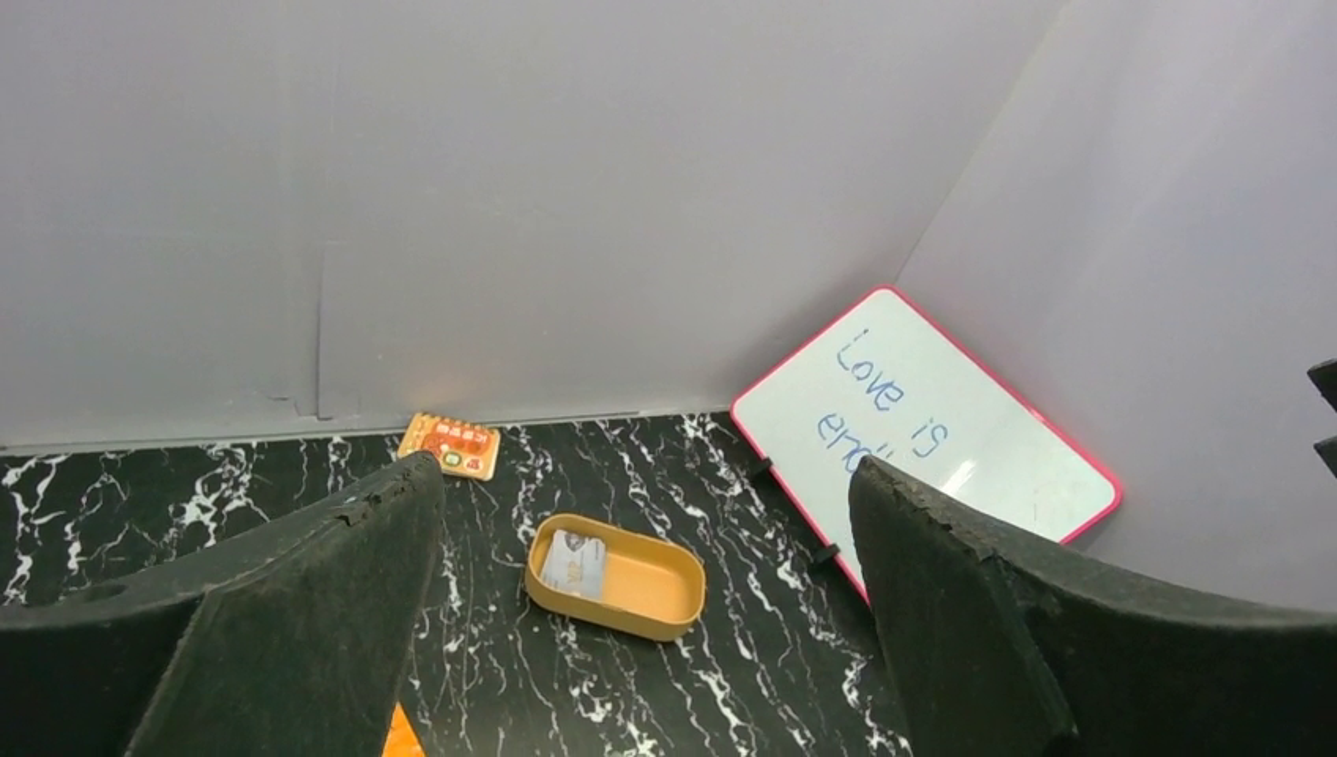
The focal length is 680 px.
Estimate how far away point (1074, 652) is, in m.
0.07
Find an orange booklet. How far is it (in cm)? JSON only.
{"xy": [461, 442], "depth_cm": 83.1}
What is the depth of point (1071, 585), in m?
0.07
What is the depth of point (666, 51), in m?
0.67
